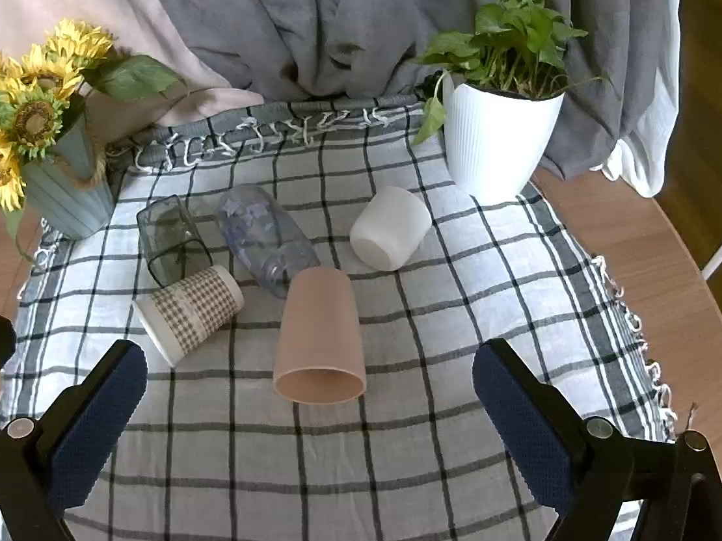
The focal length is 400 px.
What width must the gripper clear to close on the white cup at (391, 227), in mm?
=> Maybe 64 mm.
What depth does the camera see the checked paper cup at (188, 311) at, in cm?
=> 33.9 cm from the camera.
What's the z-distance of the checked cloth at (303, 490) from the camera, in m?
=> Looks like 0.274 m.
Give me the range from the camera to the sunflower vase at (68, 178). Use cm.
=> The sunflower vase at (68, 178) sits about 42.1 cm away.
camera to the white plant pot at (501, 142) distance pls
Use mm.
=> Maybe 377 mm.
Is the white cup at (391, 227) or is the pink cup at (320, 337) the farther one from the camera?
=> The white cup, by depth.
